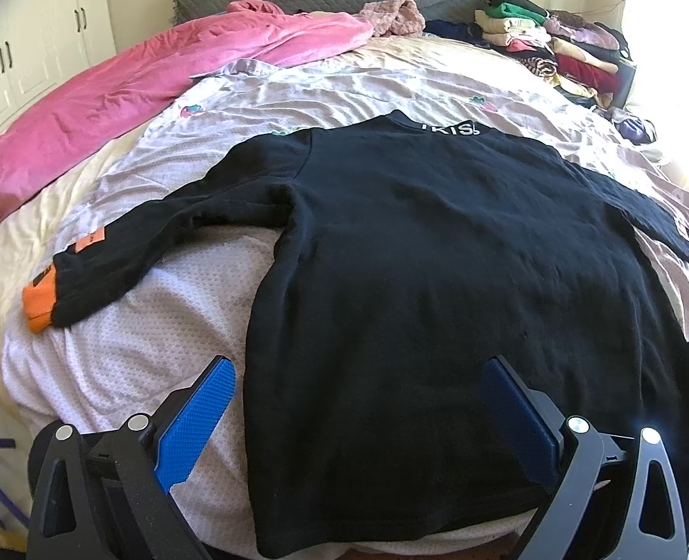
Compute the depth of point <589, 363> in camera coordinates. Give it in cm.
17.0 centimeters
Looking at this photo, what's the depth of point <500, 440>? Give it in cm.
15.4 centimeters
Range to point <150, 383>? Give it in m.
0.175 meters
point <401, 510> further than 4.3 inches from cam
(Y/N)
Y
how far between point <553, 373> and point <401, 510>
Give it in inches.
5.4 inches
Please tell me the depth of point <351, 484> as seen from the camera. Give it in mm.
148 millimeters
